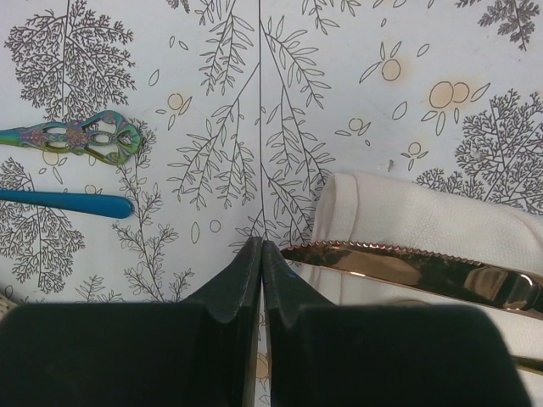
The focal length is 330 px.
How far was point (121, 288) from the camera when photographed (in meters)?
0.182

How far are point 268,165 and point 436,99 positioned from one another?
78mm

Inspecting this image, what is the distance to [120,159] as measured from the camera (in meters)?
0.160

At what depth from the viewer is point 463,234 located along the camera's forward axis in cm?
13.9

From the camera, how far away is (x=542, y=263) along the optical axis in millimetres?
138

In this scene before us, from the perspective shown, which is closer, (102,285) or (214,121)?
(214,121)

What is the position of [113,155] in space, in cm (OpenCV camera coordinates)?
(-7.3, -2.5, 16.0)

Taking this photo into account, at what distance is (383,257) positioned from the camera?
0.145 metres

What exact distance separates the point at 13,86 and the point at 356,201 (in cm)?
17.1

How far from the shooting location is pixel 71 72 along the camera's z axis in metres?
0.155

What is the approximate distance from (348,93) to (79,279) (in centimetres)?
17.0

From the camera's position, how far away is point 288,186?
15.8 cm

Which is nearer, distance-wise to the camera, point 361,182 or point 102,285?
point 361,182

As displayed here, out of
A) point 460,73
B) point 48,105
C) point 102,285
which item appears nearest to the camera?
point 460,73

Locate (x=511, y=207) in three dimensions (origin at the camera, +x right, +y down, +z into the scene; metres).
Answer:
(0.112, 0.000, 0.149)

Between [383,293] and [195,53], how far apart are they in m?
0.137

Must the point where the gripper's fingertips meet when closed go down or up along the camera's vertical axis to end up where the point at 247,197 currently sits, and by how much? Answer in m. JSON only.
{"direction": "up", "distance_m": 0.022}

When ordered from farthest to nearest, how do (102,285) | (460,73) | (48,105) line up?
1. (102,285)
2. (48,105)
3. (460,73)

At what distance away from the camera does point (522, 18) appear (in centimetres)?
13.1

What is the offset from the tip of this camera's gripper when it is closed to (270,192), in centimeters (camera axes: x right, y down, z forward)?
(0.4, -2.5, 1.0)

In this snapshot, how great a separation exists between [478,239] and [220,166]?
0.118 m

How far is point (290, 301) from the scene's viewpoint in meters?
0.080

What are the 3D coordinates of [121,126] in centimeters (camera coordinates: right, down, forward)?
(-6.7, -3.7, 15.5)

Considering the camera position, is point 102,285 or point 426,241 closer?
point 426,241

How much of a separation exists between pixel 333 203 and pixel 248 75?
0.068 meters

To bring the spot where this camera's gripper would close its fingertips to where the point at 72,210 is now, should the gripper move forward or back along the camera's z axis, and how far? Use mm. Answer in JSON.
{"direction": "forward", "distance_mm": 22}

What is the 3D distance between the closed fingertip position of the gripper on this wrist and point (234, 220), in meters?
0.024
